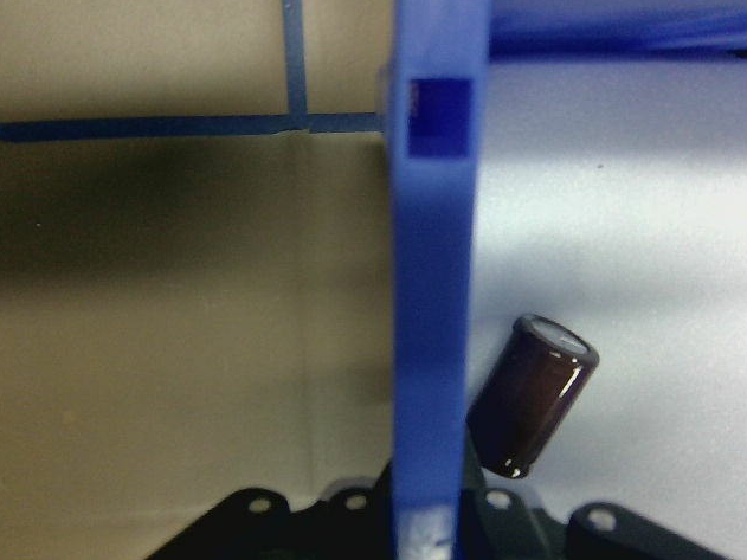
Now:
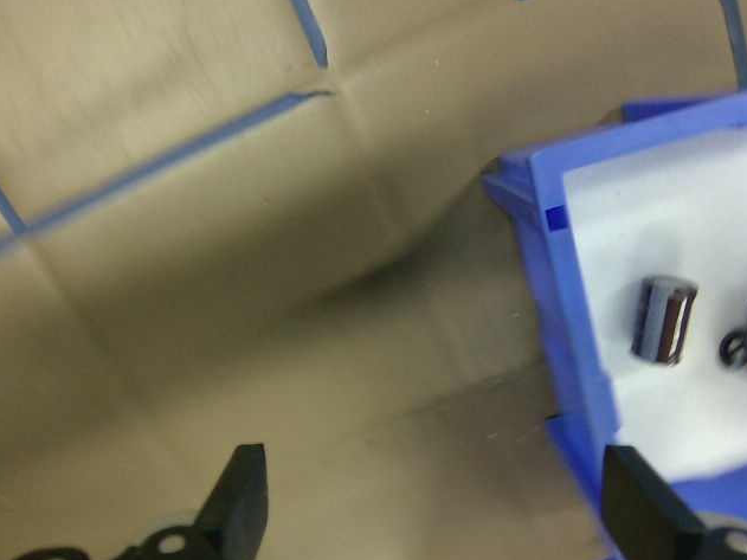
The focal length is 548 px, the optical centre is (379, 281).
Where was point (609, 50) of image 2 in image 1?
out of view
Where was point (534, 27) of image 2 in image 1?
out of view
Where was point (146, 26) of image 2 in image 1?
out of view
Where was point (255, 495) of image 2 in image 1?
on the gripper
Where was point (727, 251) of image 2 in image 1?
out of view
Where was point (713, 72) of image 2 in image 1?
out of view
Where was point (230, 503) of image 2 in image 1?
on the gripper
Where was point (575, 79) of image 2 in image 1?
out of view
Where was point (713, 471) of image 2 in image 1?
out of view
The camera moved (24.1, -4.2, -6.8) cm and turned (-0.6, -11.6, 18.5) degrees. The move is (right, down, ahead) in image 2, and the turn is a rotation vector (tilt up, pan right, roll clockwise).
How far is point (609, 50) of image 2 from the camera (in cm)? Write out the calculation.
Match in image 1: out of view, so can't triangulate
Depth by eye: about 33.6 cm
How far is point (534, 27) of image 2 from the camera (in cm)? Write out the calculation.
Match in image 1: out of view, so can't triangulate
Depth by eye: about 33.3 cm
